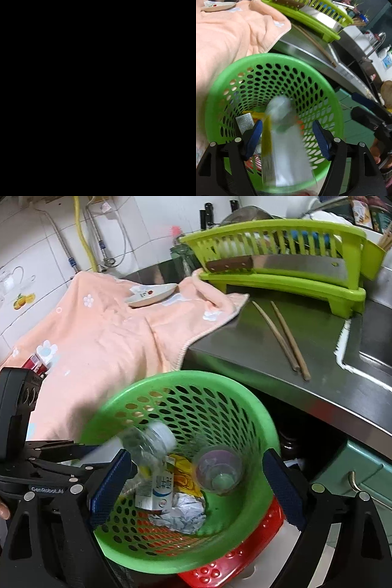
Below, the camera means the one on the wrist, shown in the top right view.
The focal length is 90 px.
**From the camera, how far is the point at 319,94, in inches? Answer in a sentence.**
The range from the camera to the point at 319,94 is 9.7 inches.

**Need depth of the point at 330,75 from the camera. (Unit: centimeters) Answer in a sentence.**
In camera coordinates, the point at 330,75 has a depth of 25.5 centimeters.

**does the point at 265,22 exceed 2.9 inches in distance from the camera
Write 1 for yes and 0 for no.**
1

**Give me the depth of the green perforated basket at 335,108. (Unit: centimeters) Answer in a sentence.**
The depth of the green perforated basket at 335,108 is 21.6 centimeters.

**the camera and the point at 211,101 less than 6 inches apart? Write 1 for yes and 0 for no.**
1

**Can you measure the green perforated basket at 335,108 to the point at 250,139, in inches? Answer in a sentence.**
The segment joining the green perforated basket at 335,108 and the point at 250,139 has a length of 8.0 inches.

